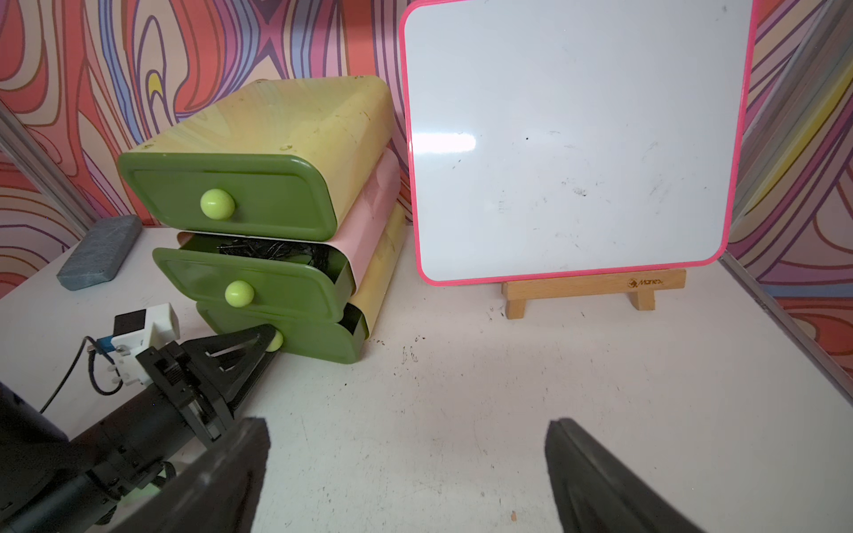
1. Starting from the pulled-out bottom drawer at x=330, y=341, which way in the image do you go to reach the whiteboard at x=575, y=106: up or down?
up
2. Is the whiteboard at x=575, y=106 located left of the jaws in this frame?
no
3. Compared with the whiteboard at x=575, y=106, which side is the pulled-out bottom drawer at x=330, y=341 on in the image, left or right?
left
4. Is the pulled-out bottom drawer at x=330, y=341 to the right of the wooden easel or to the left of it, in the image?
left
